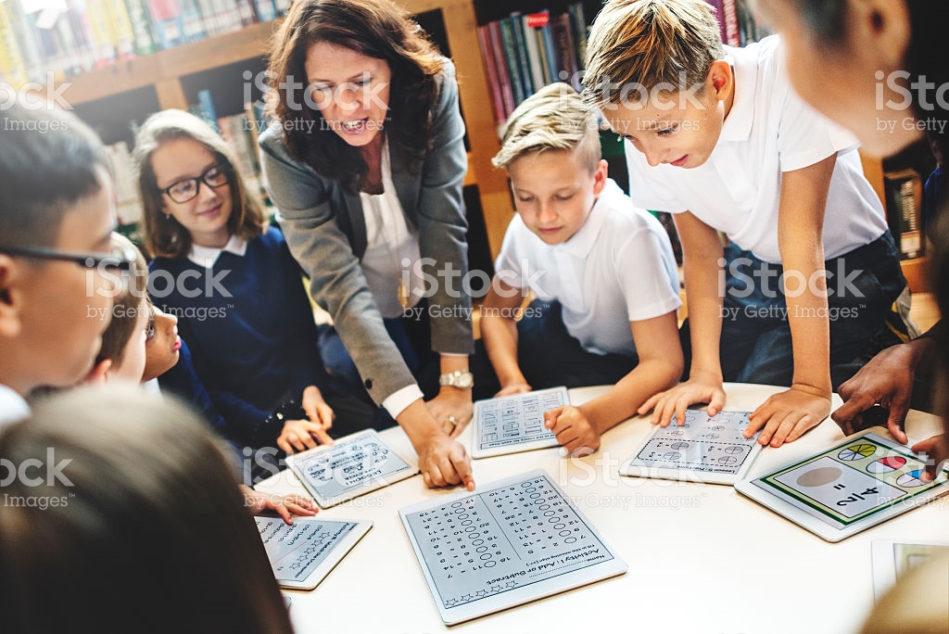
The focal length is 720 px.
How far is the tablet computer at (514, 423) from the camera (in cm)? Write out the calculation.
Edge pixels: (474, 419), (569, 404)
Real span ~ 17.8 cm
Span in the image = sqrt((569 - 474)**2 + (419 - 404)**2) = 96 px
Distance from the camera = focal length * real span / span in the image = 720 * 17.8 / 96 = 133.5 cm
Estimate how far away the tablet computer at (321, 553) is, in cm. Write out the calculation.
Edge pixels: (255, 522), (372, 526)
Real span ~ 16.5 cm
Span in the image = sqrt((372 - 255)**2 + (526 - 522)**2) = 117 px
Distance from the camera = focal length * real span / span in the image = 720 * 16.5 / 117 = 101.5 cm
